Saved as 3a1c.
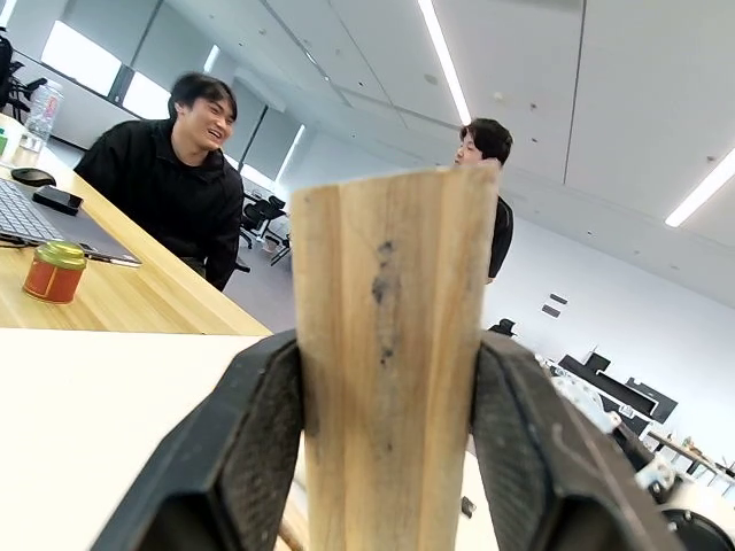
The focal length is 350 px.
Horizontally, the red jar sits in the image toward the left.
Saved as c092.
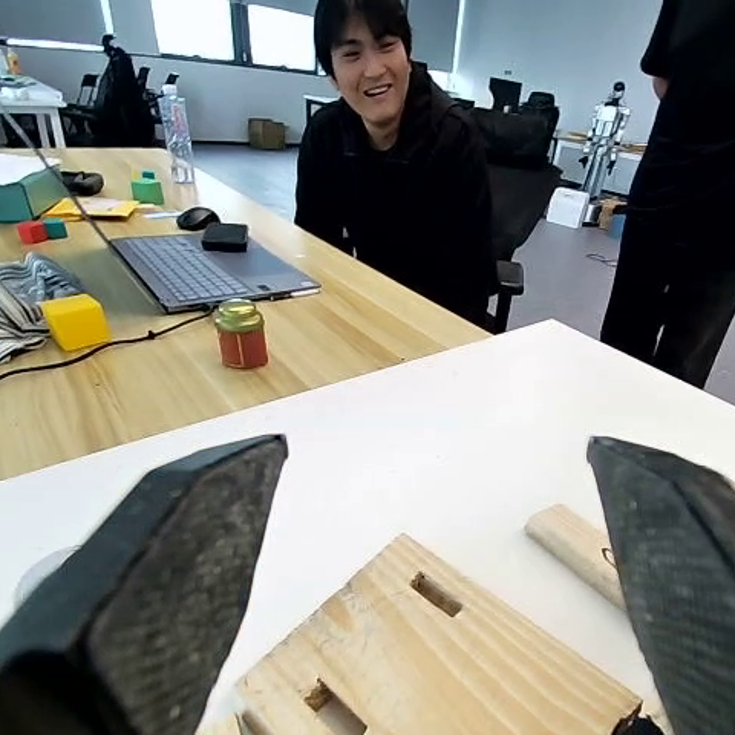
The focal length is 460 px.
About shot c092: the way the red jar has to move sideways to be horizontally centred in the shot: right.
